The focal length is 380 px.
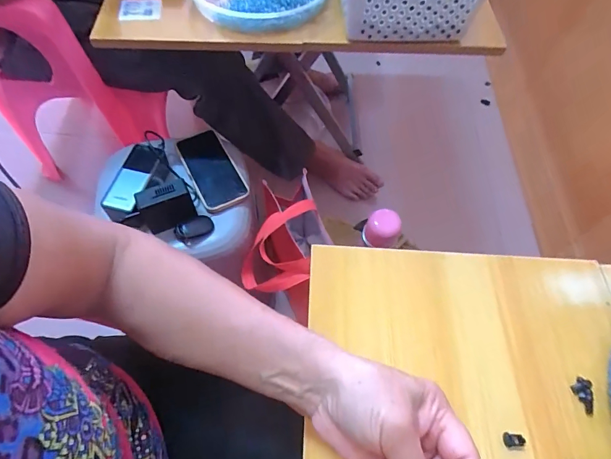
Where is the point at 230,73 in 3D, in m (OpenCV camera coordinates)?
(-0.141, -0.292, 0.703)

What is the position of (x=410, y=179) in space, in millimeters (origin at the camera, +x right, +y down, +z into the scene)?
(394, -189, 1411)

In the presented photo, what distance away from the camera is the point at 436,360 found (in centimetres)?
33.7

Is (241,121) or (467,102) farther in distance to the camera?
(467,102)

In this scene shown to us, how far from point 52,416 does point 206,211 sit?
454 mm

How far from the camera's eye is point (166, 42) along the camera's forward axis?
524 millimetres

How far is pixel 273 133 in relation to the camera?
860 mm

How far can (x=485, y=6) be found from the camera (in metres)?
0.485

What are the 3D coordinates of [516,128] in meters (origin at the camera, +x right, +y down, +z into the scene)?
(0.690, -0.330, 1.229)

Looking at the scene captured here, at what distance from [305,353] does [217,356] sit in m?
0.067

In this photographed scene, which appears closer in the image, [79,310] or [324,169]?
[79,310]

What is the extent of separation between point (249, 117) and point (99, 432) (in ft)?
2.275

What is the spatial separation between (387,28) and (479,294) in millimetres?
364

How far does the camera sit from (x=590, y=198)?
805 mm

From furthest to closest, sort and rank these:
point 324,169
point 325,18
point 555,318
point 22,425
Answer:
1. point 324,169
2. point 325,18
3. point 555,318
4. point 22,425

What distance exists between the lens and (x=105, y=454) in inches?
8.31

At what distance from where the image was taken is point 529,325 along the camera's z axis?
35.0 centimetres

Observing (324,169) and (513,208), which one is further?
(513,208)

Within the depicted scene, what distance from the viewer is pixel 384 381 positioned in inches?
9.51

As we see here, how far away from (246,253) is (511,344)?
39.8 centimetres

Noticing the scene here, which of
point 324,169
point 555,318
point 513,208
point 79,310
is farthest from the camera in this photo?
point 513,208

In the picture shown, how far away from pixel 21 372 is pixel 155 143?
51.4 centimetres

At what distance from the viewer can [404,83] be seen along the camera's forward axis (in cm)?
122.0
